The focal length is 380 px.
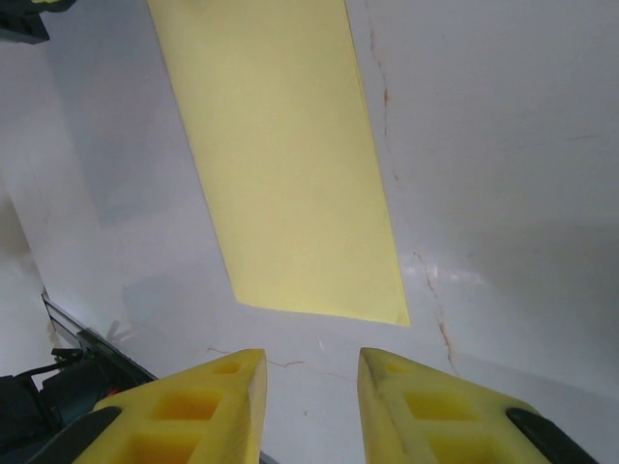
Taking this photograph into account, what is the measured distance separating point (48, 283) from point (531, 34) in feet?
2.212

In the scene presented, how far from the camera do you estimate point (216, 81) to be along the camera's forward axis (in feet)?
0.513

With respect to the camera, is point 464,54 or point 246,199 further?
point 246,199

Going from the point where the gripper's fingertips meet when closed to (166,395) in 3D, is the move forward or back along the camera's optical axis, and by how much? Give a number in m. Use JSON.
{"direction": "back", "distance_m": 0.024}

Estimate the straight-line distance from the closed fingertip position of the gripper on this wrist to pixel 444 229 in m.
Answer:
0.053

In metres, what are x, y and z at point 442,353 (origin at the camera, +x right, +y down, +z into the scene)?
(0.043, 0.039, 0.122)

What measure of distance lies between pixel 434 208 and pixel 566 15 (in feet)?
0.169

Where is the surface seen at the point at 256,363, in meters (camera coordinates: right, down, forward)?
(-0.011, 0.028, 0.082)

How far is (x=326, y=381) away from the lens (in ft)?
0.553

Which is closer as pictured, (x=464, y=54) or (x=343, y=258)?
(x=464, y=54)

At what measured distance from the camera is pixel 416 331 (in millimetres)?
126

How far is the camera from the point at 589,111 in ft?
0.256

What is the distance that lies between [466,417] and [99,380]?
0.447 meters

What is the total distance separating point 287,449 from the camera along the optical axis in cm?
21.3

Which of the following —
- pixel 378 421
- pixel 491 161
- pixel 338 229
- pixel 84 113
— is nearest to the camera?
pixel 378 421

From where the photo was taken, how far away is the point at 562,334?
95 mm

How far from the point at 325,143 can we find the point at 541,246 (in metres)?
0.071

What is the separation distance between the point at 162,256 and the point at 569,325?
0.226 metres

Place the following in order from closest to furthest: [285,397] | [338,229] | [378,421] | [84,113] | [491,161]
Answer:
[378,421], [491,161], [338,229], [285,397], [84,113]

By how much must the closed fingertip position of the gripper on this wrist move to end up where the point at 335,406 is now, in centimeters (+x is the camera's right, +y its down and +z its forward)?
(1.1, 4.5, 7.6)

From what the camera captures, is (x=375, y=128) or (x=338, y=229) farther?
(x=338, y=229)

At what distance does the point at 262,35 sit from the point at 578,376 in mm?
140

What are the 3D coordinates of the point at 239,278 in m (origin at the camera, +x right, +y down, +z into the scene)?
(-0.034, 0.024, 0.192)

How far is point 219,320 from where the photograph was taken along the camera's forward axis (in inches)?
8.72

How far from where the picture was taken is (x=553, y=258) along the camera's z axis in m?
0.091

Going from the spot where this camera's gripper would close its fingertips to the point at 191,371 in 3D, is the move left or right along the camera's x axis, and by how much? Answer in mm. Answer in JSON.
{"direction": "left", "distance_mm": 25}

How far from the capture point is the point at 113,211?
287 millimetres
